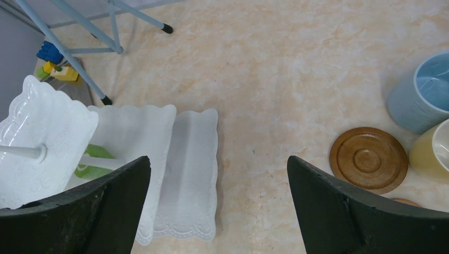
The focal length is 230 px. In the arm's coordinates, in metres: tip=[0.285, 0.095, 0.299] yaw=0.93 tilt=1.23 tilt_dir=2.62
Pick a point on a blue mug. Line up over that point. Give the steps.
Blue mug: pixel (418, 97)
Spot straight below the gripper: (272, 191)
Error right in the image ≈ 0.213 m
Error up in the image ≈ 0.110 m
Image right, in the arm's axes = (cos(yaw), sin(yaw)) = (cos(0.93), sin(0.93)) = (0.598, 0.802)
Image up, in the arm's axes = (-sin(yaw), cos(yaw)) = (-0.802, 0.598)
Move = error right * image right + error up * image up = 0.213 * (0.598, 0.802) + 0.110 * (-0.802, 0.598) = (0.039, 0.237) m
Target = tip + move = (0.285, 0.095) + (0.039, 0.237) = (0.324, 0.332) m
Length of the move = sqrt(0.039^2 + 0.237^2) = 0.240 m
Lined up to begin with (within 0.02 m)? 0.240 >= 0.02, so no
